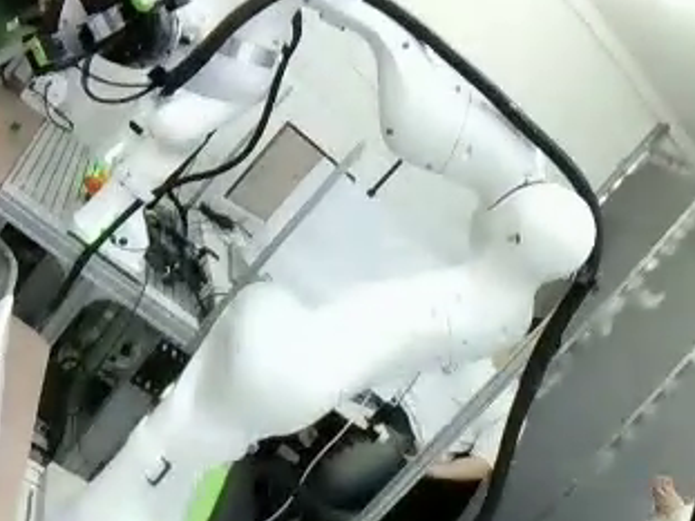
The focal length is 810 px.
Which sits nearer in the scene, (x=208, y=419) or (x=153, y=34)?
(x=153, y=34)

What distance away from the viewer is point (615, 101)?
3.592 meters

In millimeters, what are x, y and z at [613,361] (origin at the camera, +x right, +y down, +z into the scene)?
(1037, 391, 3037)

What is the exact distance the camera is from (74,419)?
213.5cm

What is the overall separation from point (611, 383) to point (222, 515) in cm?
303.3

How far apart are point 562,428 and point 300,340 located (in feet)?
7.836

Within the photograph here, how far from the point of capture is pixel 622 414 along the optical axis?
2.820 meters

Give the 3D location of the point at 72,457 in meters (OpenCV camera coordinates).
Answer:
(-0.743, 0.517, 2.051)

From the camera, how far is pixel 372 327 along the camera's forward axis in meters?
0.815

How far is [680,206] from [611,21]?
883 millimetres

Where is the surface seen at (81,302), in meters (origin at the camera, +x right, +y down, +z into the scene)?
(-0.627, 0.095, 1.842)

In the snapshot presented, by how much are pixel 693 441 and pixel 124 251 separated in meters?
1.914

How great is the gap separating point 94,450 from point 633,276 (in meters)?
2.285

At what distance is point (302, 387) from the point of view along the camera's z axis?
81.7 centimetres

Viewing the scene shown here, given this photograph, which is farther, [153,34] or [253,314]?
[253,314]

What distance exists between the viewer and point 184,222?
96.38 inches

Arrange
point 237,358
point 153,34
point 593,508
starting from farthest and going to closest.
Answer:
point 593,508, point 237,358, point 153,34

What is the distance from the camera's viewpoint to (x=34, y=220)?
1.748m

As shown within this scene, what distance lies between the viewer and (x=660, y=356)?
2874 mm

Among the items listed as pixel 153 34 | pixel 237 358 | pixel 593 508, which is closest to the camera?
pixel 153 34

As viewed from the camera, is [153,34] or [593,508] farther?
[593,508]

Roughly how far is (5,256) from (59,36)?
0.981 ft

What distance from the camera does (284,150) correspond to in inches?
95.91
